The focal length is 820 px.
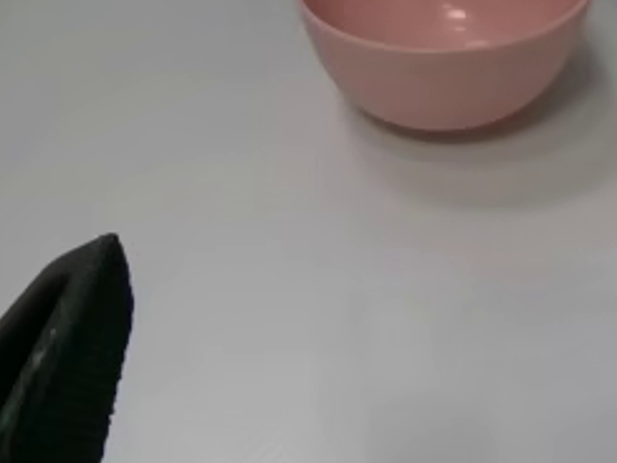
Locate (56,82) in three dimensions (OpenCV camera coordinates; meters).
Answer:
(-0.151, -0.089, 0.513)

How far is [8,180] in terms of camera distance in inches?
17.49

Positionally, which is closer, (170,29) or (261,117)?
(261,117)

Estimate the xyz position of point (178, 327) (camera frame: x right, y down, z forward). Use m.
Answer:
(-0.055, 0.041, 0.351)

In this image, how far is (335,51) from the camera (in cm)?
39.0

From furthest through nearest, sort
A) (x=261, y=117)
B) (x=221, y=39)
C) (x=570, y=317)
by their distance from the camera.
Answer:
(x=221, y=39), (x=261, y=117), (x=570, y=317)

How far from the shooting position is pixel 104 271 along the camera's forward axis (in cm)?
11.1

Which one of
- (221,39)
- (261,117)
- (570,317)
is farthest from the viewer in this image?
(221,39)

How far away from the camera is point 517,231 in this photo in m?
0.370

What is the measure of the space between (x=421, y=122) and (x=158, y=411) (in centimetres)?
18.7

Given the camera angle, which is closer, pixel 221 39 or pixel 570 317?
pixel 570 317

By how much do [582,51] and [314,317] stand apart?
24.8 cm

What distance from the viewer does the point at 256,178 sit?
420 mm

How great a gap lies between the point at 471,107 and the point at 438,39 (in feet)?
0.331

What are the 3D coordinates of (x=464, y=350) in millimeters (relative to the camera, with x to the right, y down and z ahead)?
(63, 48, 323)

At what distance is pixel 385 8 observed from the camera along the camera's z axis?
0.476m

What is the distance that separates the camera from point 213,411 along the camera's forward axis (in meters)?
0.317

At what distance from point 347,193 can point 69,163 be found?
153 mm

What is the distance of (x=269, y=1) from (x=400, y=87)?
20.6cm

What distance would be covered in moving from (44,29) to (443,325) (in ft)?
1.207

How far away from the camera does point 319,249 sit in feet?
1.234

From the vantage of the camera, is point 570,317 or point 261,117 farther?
point 261,117

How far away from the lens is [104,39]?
544 mm
